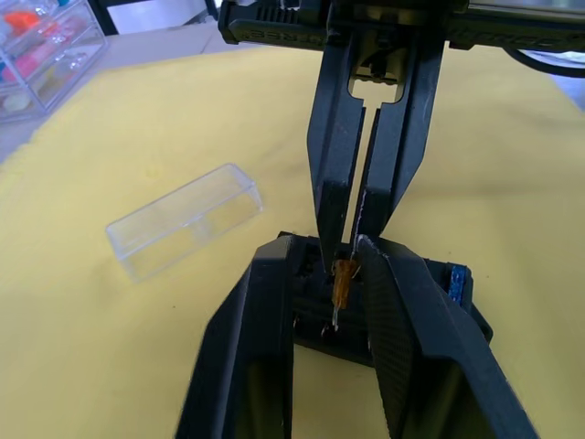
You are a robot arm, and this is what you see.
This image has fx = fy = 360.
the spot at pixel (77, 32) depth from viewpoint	52.4 cm
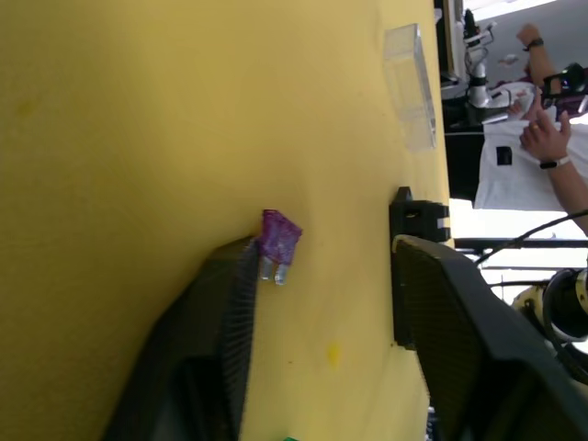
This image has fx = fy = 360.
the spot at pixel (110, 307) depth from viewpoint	6.4 cm
